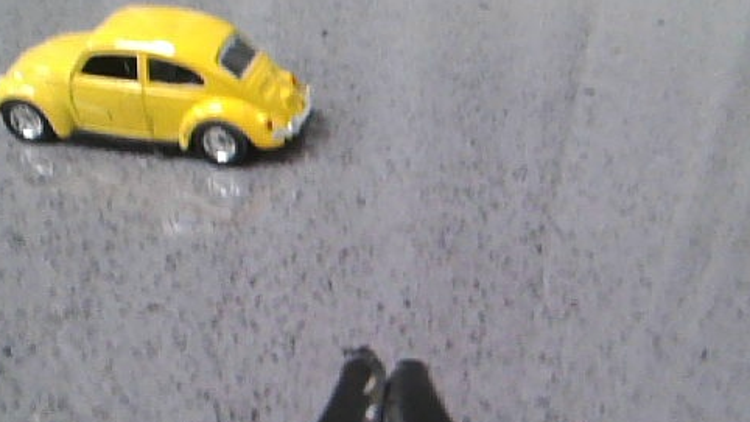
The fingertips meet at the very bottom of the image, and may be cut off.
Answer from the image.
Relative to the end effector, the yellow beetle at [162, 73] falls on the left.
To point right at the yellow beetle at [162, 73], the image-frame shift for the gripper is up.
Measured along the approach axis, the fingertips are short of the yellow beetle at [162, 73] by 6.1 inches.
